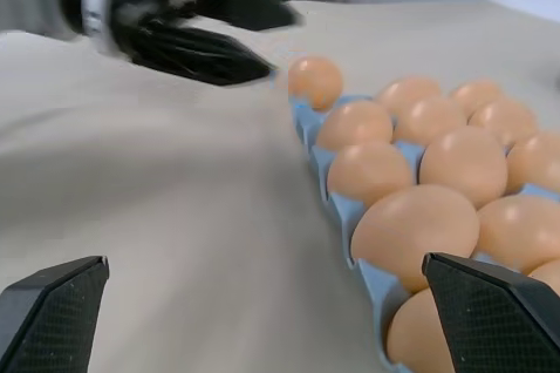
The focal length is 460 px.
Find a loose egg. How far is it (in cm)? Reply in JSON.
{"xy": [315, 81], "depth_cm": 36.5}
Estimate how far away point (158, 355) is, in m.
0.18
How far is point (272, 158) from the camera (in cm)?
30.9
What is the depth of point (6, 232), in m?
0.24
